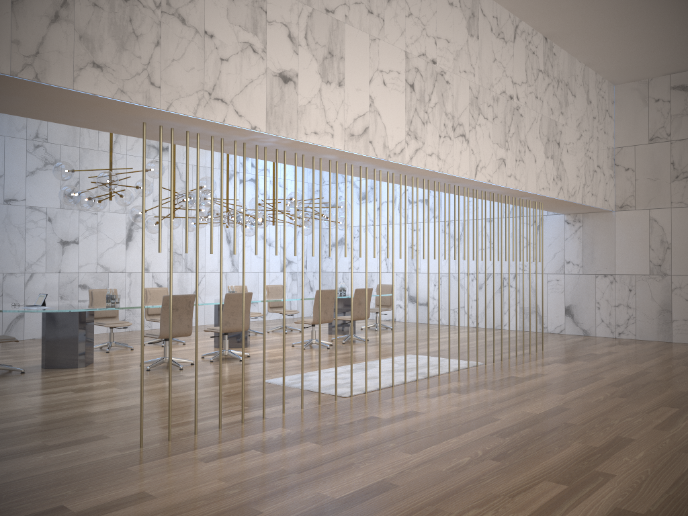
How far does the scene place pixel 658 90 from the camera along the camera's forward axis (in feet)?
36.9

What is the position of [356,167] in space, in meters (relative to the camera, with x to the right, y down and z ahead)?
(0.14, -1.03, 6.79)

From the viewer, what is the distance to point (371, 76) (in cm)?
612

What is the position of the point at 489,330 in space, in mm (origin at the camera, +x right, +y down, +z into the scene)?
(3178, 1592, 13015)

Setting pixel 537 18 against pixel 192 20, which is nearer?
pixel 192 20

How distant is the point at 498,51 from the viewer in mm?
8188

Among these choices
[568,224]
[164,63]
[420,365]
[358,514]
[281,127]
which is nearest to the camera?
[358,514]

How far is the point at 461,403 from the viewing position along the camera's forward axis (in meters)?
5.98

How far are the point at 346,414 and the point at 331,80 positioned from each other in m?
3.15

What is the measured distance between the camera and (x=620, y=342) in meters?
11.0

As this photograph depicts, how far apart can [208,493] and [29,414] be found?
2826mm

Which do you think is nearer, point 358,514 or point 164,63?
point 358,514

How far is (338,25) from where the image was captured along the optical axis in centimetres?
575

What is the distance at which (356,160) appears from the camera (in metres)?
6.33

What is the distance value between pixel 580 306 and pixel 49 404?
393 inches

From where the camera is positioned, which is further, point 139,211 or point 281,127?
point 139,211

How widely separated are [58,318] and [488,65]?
6.68m

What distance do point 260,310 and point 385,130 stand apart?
980cm

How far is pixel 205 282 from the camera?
46.3 ft

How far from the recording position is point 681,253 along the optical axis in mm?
10964

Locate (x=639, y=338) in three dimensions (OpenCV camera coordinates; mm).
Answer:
(5662, 1552, 11424)

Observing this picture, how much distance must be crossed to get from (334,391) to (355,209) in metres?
10.2

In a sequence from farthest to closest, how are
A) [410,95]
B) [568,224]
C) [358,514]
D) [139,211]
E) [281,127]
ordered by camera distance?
1. [568,224]
2. [139,211]
3. [410,95]
4. [281,127]
5. [358,514]
